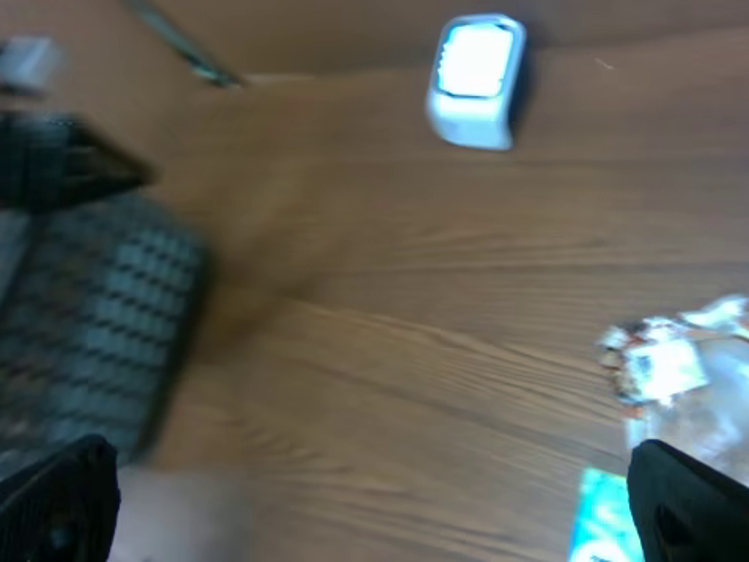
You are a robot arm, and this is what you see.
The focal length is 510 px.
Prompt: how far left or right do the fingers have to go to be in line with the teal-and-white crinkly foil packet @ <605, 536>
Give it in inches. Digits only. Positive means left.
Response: -6.5

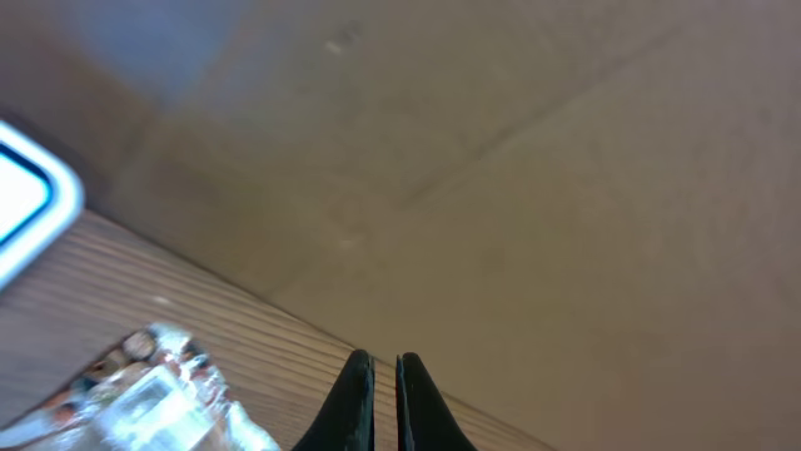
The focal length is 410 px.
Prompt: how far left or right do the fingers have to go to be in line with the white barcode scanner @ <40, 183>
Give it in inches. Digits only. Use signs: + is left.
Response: +7.0

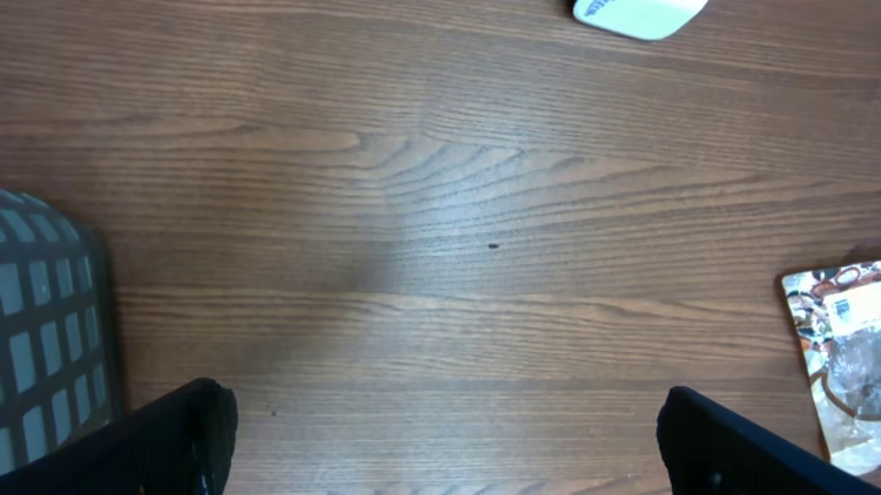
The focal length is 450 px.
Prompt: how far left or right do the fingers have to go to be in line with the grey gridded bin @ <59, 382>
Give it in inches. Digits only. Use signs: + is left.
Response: +7.9

